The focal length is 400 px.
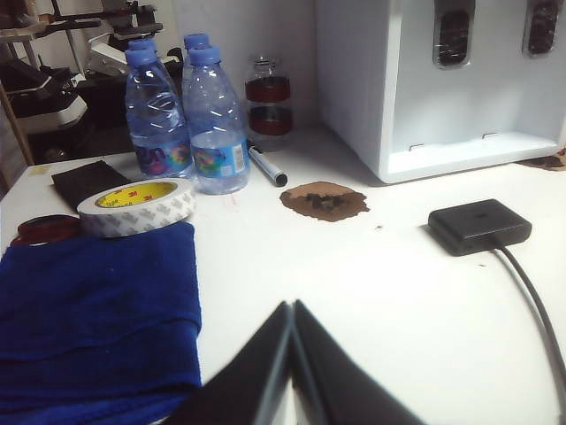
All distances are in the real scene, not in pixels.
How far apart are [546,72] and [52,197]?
600mm

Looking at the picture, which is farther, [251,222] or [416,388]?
[251,222]

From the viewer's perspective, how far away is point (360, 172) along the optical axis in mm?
491

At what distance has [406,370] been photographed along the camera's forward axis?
26.5 centimetres

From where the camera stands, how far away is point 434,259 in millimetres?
353

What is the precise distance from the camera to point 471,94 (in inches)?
18.22

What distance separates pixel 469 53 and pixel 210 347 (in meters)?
0.383

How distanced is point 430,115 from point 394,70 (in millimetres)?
106

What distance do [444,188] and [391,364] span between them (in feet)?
0.793

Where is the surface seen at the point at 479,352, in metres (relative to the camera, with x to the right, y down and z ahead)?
(0.130, 0.096, 0.277)

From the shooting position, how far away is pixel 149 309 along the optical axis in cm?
30.2

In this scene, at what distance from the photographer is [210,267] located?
0.373m

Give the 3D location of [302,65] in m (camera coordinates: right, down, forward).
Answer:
(0.017, -0.220, 0.599)

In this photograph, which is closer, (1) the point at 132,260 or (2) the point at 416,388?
(2) the point at 416,388

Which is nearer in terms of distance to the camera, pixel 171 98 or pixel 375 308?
pixel 375 308

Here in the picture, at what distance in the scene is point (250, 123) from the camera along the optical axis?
583 mm

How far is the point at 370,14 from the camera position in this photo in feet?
1.312

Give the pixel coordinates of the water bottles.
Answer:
[215,132]
